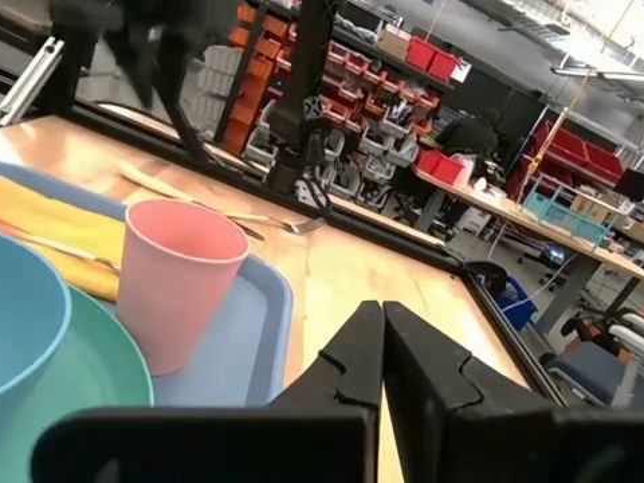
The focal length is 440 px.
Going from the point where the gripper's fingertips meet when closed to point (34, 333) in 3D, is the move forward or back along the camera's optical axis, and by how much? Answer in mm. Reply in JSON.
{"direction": "forward", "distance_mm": 144}

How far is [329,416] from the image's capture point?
0.035 meters

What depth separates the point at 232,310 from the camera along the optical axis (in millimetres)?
416

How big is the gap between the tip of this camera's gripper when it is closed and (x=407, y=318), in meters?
0.019

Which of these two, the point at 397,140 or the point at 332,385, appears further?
the point at 397,140

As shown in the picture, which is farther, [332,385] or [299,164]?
[299,164]

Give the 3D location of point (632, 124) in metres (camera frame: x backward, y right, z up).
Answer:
(-4.271, 3.163, 1.195)

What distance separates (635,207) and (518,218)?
1.978 m

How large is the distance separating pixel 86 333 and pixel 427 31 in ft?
15.478

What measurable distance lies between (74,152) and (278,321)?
0.384m

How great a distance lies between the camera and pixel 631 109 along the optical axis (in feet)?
13.881

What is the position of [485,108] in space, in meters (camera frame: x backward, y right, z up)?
(-3.980, 1.521, 1.243)

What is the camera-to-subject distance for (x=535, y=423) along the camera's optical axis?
3.5cm

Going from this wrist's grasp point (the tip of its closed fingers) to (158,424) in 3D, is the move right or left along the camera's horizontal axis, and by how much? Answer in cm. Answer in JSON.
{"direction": "left", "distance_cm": 2.7}

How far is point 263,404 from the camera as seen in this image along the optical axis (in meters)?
0.303

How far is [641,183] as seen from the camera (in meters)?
3.508

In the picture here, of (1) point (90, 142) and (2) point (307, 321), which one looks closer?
(2) point (307, 321)

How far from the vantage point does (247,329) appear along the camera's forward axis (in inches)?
15.75

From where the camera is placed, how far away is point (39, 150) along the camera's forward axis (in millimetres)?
533

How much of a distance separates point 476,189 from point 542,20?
108.34 inches

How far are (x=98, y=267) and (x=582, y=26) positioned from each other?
16.301 ft

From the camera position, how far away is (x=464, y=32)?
4.249 m

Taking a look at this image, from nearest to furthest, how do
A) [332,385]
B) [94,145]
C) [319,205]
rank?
[332,385] → [94,145] → [319,205]

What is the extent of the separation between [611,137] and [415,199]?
10.086ft

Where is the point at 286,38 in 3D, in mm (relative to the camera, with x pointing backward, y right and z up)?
(-2185, -177, 1022)

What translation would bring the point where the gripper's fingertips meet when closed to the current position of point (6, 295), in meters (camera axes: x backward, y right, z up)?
(-0.150, -0.200, -0.013)

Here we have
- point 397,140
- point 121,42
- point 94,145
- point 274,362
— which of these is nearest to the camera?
point 274,362
